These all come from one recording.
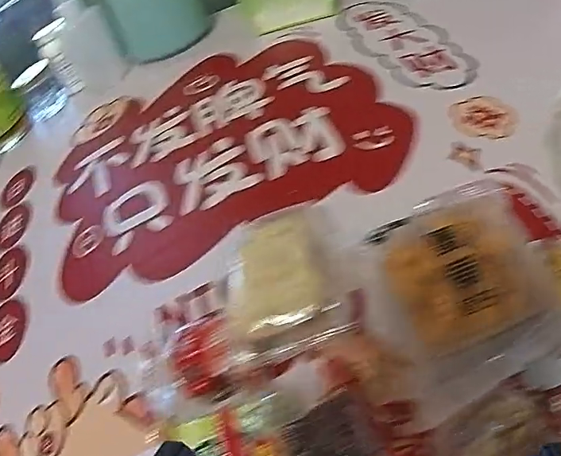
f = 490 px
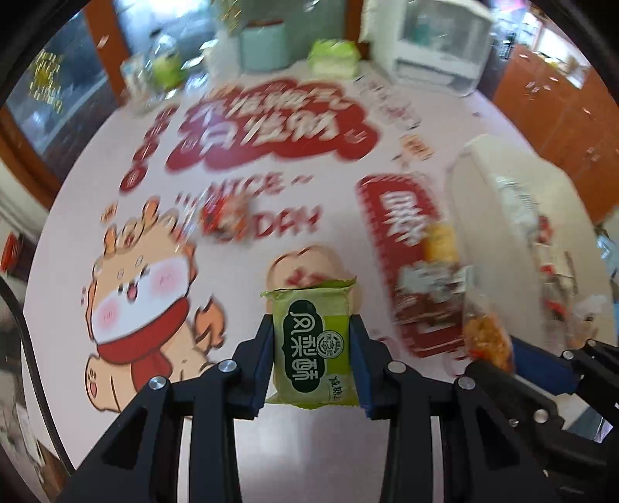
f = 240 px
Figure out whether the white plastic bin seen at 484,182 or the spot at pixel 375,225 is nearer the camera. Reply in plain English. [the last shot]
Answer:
The nearer to the camera, of the spot at pixel 375,225 and the white plastic bin seen at 484,182, is the white plastic bin seen at 484,182.
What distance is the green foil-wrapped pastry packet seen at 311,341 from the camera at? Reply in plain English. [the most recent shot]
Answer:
The depth at the green foil-wrapped pastry packet seen at 311,341 is 106 mm.
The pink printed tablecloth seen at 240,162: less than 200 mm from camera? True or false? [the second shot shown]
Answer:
false
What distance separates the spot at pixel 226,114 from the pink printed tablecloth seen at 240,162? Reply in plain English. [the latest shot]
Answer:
The spot at pixel 226,114 and the pink printed tablecloth seen at 240,162 are 153 mm apart.
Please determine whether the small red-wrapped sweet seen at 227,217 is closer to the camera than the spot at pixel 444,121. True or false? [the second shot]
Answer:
true
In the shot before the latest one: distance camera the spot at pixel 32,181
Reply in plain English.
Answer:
The camera sees the spot at pixel 32,181 at a depth of 506 mm.
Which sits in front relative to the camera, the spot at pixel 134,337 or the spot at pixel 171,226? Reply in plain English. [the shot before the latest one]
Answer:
Between the spot at pixel 134,337 and the spot at pixel 171,226, the one more in the foreground is the spot at pixel 134,337.
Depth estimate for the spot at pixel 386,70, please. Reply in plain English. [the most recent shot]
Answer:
The spot at pixel 386,70 sits 377 mm from the camera.
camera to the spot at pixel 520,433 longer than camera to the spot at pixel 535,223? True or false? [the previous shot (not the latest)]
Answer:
false
